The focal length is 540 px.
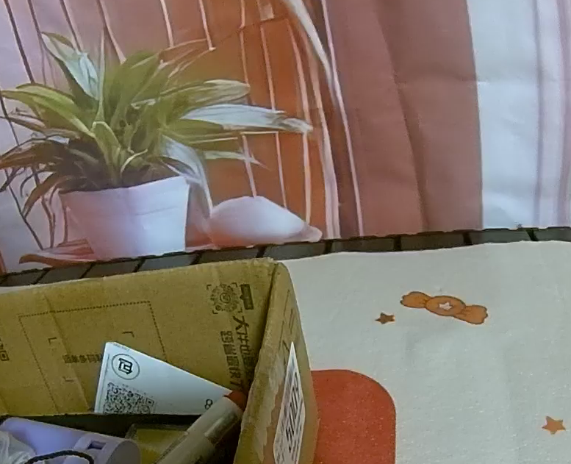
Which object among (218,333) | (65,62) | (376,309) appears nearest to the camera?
(218,333)

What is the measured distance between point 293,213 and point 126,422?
0.285 metres

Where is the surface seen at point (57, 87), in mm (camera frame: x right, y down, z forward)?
(-209, -147, 484)

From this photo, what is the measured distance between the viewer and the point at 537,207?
45.8cm

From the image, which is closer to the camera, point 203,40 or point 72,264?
point 203,40

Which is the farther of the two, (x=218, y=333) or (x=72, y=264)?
(x=72, y=264)

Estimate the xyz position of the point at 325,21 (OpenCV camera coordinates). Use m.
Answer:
(0.034, -0.170, 0.420)

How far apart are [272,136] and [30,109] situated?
0.240 meters

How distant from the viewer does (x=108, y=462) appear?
0.204m

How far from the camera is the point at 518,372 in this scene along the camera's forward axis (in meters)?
0.294

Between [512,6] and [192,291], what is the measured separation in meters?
0.338

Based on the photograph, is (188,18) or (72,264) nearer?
(188,18)

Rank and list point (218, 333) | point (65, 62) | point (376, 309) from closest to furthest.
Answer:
point (218, 333) → point (376, 309) → point (65, 62)

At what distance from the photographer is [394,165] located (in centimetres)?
46.8

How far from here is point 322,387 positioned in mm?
311

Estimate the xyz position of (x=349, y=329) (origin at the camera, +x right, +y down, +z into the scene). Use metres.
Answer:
(0.042, 0.063, 0.360)

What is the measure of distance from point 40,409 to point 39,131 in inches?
12.86

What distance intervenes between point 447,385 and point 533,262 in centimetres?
16.3

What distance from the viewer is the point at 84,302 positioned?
245 millimetres

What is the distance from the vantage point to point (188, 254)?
533 mm

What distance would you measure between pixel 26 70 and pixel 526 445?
51.0 centimetres

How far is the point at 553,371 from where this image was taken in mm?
289

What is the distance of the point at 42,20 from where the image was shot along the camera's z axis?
1.487 ft
